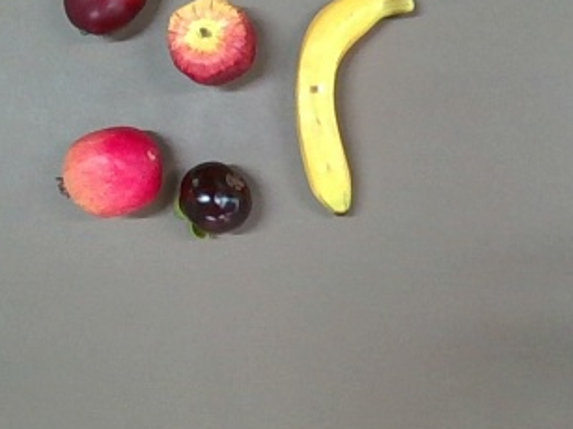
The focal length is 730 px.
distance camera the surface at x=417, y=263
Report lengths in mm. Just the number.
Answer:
627
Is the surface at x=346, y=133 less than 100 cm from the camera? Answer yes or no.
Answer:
Yes.
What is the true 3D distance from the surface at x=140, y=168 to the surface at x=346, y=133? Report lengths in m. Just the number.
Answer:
0.175
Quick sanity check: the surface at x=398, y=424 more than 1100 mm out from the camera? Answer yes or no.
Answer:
No.
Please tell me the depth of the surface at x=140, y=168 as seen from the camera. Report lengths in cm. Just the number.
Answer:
59.8
